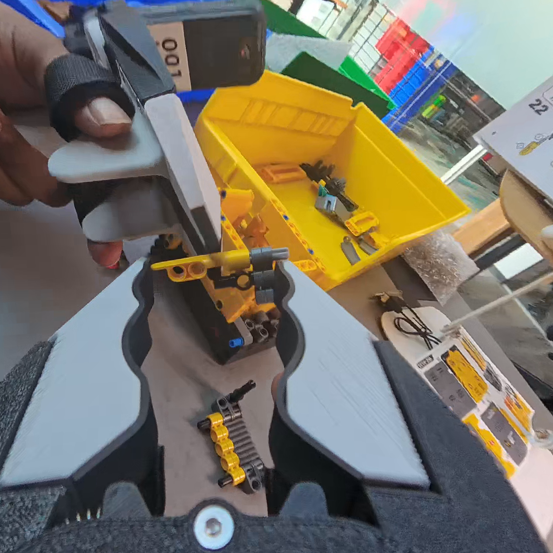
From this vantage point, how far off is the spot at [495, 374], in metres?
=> approximately 0.495 m
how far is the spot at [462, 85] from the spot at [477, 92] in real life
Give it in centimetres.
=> approximately 18.5 cm
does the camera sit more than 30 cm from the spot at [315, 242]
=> yes
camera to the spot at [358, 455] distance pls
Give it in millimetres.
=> approximately 67 mm
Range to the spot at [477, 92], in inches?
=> approximately 174.9 in
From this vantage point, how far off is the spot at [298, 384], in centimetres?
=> approximately 8.0 cm
